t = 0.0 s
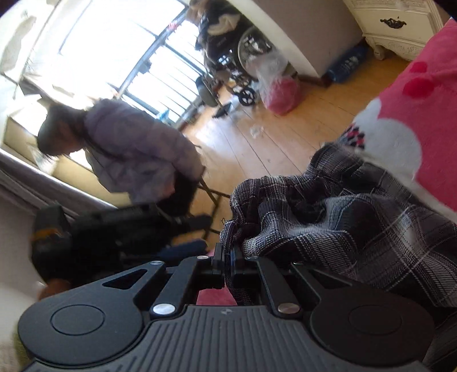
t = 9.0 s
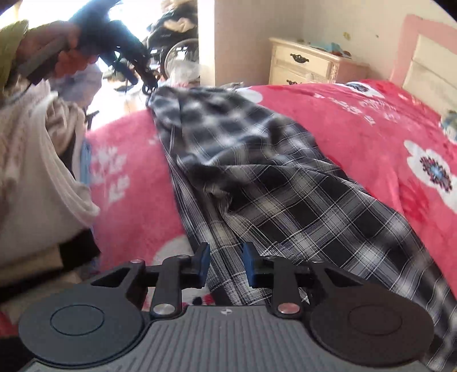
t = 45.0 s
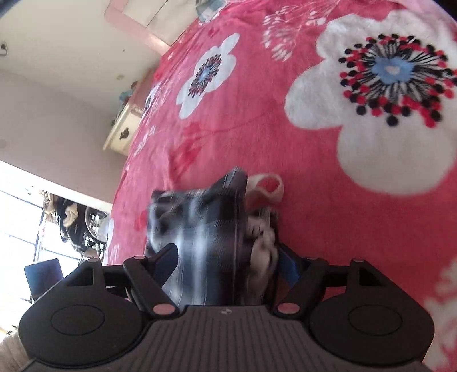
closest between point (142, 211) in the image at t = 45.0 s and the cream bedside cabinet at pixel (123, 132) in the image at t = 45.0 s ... point (142, 211) in the image at t = 45.0 s
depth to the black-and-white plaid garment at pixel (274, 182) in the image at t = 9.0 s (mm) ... 241
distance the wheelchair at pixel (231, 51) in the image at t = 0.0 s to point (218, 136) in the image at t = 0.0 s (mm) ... 749
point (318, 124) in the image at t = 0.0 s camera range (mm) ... 942
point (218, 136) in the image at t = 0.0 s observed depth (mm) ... 1774
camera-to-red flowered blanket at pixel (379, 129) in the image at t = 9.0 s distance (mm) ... 415
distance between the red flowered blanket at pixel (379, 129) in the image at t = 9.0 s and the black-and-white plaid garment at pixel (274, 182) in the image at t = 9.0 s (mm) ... 405
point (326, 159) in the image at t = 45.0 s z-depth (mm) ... 152
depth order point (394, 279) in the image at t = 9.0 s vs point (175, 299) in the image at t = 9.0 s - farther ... point (394, 279) in the image at t = 9.0 s
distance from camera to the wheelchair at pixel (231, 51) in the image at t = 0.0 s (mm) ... 1183
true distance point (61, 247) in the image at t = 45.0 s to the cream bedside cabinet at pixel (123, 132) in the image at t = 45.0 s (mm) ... 2231
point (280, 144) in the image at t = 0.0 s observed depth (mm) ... 1101
